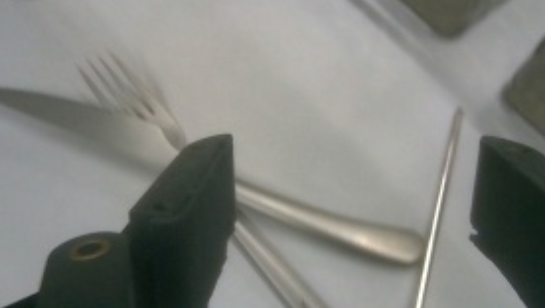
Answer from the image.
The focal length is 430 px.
**Question:** Is the spot at 60,273 in excess of 14 cm from the lens? Answer in JSON.
**Answer:** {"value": false}

**Question:** i need the depth for the spot at 14,133
Report lengths in centimetres. Answer in JSON.
**Answer:** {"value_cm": 23.1}

**Question:** Tell me the distance between the spot at 316,141 and the spot at 372,42. Report lengths in centimetres. Answer in JSON.
**Answer:** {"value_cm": 7.0}

**Question:** What's the camera depth reading for the spot at 498,305 in centimetres? Answer in JSON.
**Answer:** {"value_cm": 18.9}

**Question:** Could you estimate how far the spot at 316,141 is from the camera in centimetres? Answer in JSON.
**Answer:** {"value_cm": 22.2}

**Question:** Depth-wise, the spot at 372,42 or the spot at 443,202: which comes first? Answer in JSON.
**Answer:** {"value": "spot at 443,202"}

**Question:** Please verify whether the lens is less than 38 cm from the spot at 352,139. Answer in JSON.
**Answer:** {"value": true}

**Question:** If you stretched a string from the spot at 498,305 straight to the spot at 60,273, how long would it be in centimetres? Answer in JSON.
**Answer:** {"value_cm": 18.9}

